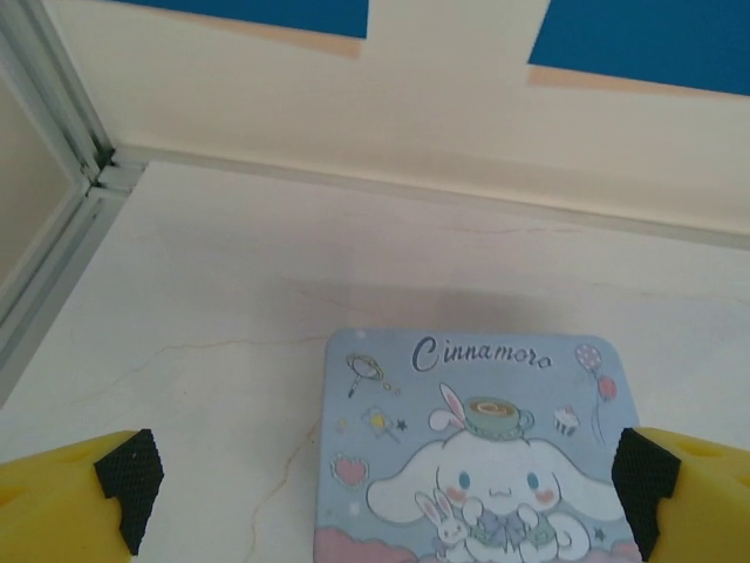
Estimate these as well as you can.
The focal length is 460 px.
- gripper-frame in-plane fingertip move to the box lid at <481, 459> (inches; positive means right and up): [+2.0, -4.3]
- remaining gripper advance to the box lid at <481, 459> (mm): 100
